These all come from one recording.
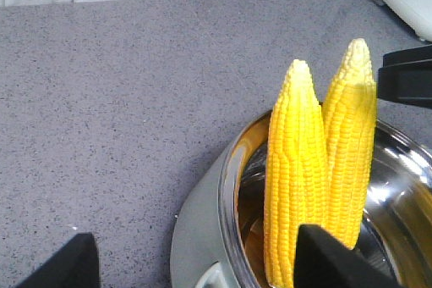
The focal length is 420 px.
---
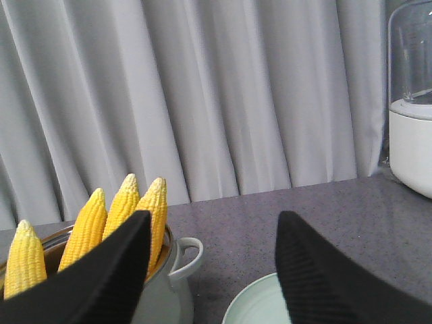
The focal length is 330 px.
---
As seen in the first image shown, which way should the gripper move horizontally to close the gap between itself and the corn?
Right.
